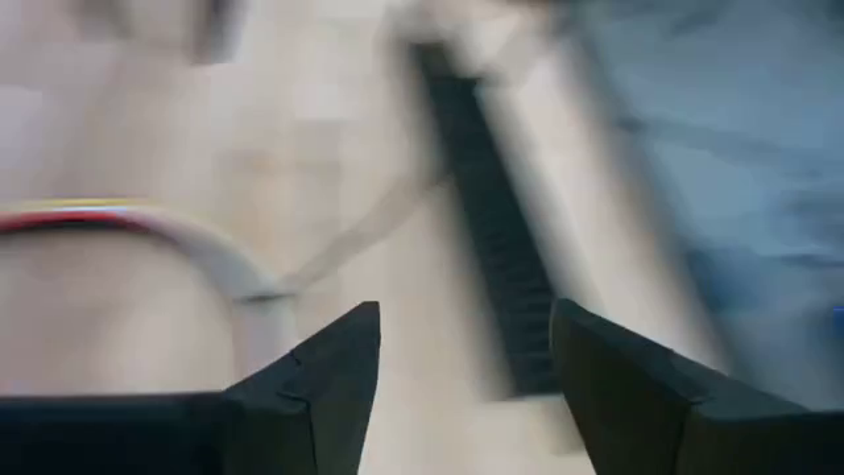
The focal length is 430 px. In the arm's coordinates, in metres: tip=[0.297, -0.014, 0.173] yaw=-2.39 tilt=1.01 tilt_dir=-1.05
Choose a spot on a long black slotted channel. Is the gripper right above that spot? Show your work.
Long black slotted channel: pixel (517, 281)
Where the gripper would land: (332, 439)
Error right in the image ~ 0.145 m
Error up in the image ~ 0.137 m
Image right, in the arm's axes = (cos(yaw), sin(yaw)) = (cos(-2.39), sin(-2.39)) = (-0.731, -0.683)
Image up, in the arm's axes = (-sin(yaw), cos(yaw)) = (0.683, -0.731)
Move = error right * image right + error up * image up = 0.145 * (-0.731, -0.683) + 0.137 * (0.683, -0.731) = (-0.012, -0.199) m
New position = tip + move = (0.297, -0.014) + (-0.012, -0.199) = (0.285, -0.213) m
Distance to move = sqrt((-0.012)**2 + (-0.199)**2) = 0.199 m
Lined up (within 0.02 m)? 0.199 >= 0.02, so no
